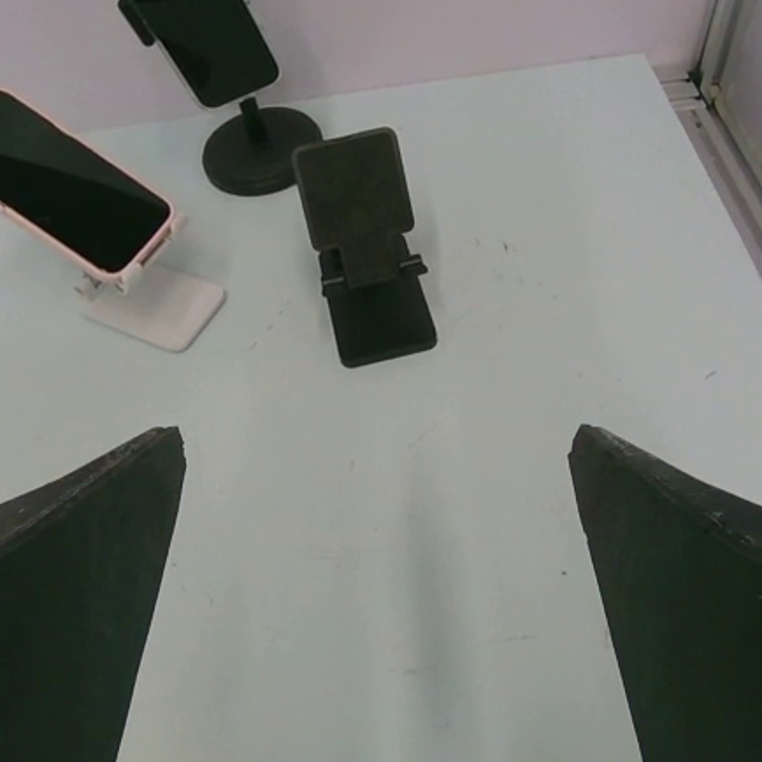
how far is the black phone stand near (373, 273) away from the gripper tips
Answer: 30.9 centimetres
